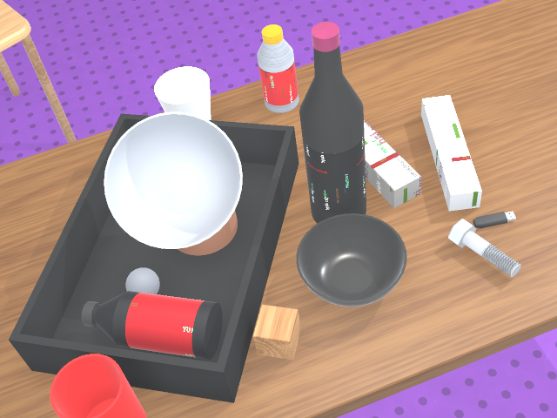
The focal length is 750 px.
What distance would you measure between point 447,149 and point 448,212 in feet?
0.296

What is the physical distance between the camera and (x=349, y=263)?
0.972 metres

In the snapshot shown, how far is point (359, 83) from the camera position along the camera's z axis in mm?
1198

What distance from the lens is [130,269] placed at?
3.300 feet

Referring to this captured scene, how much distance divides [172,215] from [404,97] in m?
0.420

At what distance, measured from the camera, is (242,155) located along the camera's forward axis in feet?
3.604

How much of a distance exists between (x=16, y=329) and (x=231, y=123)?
0.400m

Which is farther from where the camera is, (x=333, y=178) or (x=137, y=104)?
(x=137, y=104)

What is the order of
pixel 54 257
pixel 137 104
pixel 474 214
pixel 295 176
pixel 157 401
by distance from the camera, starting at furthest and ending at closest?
pixel 137 104
pixel 295 176
pixel 474 214
pixel 54 257
pixel 157 401

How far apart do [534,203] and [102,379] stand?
598 mm

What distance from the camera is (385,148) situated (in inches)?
41.27

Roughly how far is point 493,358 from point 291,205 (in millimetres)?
922

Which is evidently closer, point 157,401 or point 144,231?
point 157,401

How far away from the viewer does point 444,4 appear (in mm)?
2628

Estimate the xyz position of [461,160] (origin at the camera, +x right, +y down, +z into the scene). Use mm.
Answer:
(249, -66, 1023)

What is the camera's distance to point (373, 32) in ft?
8.437

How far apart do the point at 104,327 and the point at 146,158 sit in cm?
22.9

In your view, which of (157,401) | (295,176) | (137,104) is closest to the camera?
(157,401)

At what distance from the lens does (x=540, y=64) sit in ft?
3.873

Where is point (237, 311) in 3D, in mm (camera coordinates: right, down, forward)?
(-47, 117, 860)

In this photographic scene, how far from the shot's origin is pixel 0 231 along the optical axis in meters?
1.079

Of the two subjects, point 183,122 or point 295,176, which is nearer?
point 183,122

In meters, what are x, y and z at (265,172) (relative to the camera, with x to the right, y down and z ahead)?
(-0.020, -0.052, 1.092)
